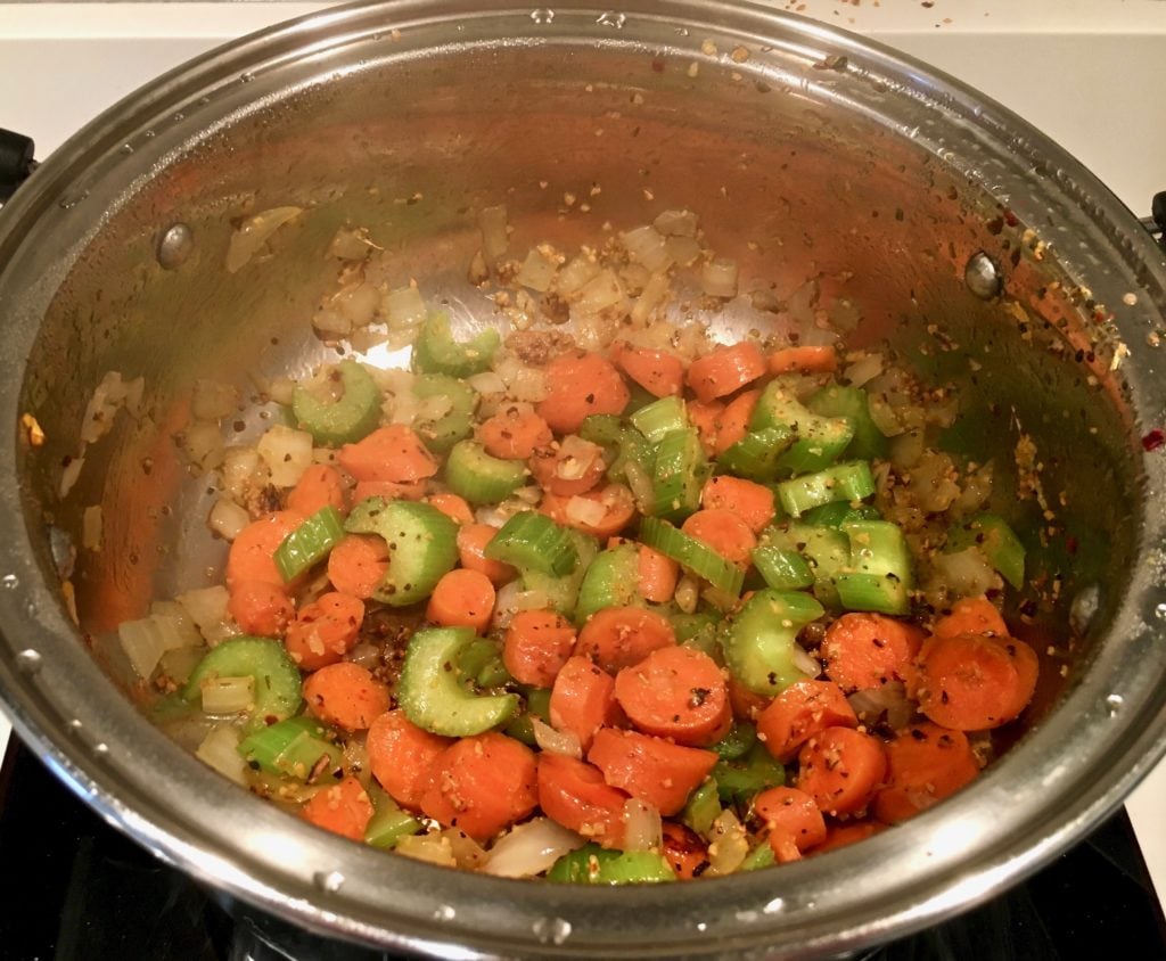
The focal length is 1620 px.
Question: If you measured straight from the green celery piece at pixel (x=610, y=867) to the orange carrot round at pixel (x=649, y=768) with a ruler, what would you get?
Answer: It comes to 3.1 cm.

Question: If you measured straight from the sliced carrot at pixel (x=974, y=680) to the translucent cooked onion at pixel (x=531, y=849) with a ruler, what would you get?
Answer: It comes to 11.0 cm.

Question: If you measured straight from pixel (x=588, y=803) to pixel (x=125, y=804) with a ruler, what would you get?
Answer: It comes to 10.8 cm.

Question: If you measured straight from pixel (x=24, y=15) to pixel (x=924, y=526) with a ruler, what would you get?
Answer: It comes to 30.4 cm.

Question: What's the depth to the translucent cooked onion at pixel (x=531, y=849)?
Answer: It's 36.0 cm away.

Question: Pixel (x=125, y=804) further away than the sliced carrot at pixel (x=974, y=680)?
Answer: No.

